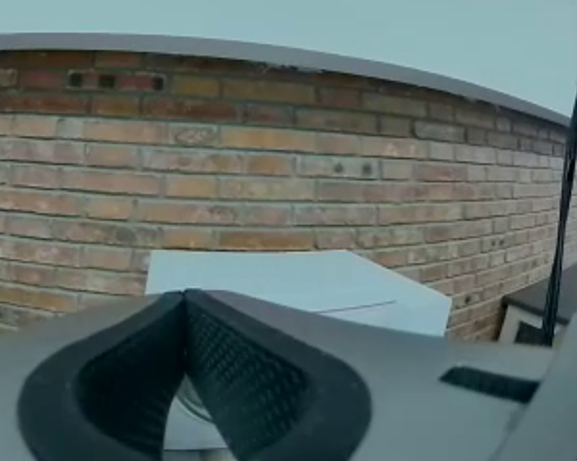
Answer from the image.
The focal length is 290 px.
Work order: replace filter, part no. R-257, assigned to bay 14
Give the depth of pixel [104, 348] relative to the camera. Give it in inches. Number only.
2.6
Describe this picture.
Dark gripper fingers point towards a white boxy object in front of a reddish-brown brick wall, with a pale surface above the wall and a dark-topped object at the right.
Give the depth of pixel [14, 206] relative to the camera. Give it in inches. Number only.
18.6
Say whether the brick wall at [131, 166] sits closer to the lens than pixel [218, 33] does. (Y/N)
N
Which is the more faraway one, pixel [168, 2] or pixel [124, 204]?
pixel [124, 204]
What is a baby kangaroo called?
A joey
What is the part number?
R-257
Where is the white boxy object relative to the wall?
The white boxy object is in front of the wall, next to its lower part.
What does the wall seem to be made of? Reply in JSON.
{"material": "brick"}
